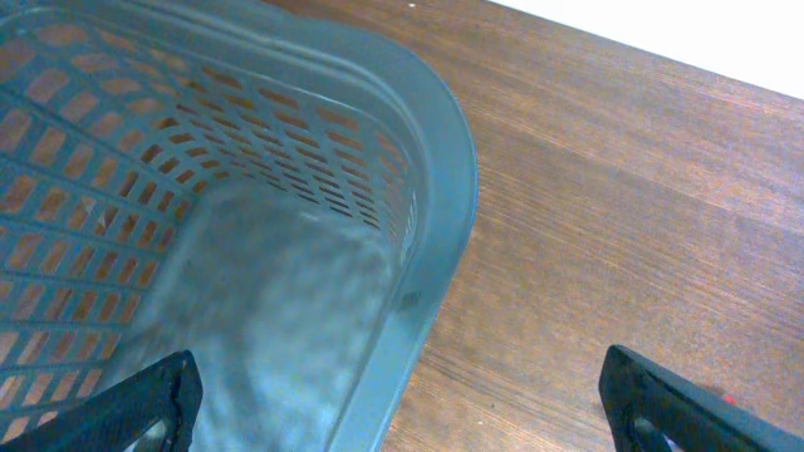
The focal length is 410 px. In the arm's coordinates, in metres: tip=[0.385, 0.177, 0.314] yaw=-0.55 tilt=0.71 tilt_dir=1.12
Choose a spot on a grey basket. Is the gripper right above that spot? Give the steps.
Grey basket: pixel (146, 255)
Spot straight below the gripper: (410, 360)
Error right in the image ~ -0.270 m
Error up in the image ~ 0.079 m
Image right, in the arm's axes = (cos(yaw), sin(yaw)) = (cos(-0.55), sin(-0.55)) = (0.853, -0.523)
Image up, in the arm's axes = (-sin(yaw), cos(yaw)) = (0.523, 0.853)
Move = error right * image right + error up * image up = -0.270 * (0.853, -0.523) + 0.079 * (0.523, 0.853) = (-0.189, 0.209) m
Goal = tip + move = (0.385, 0.177) + (-0.189, 0.209) = (0.196, 0.386) m
Length of the move = sqrt((-0.189)**2 + 0.209**2) = 0.282 m
Lined up (within 0.02 m)? 0.282 >= 0.02, so no
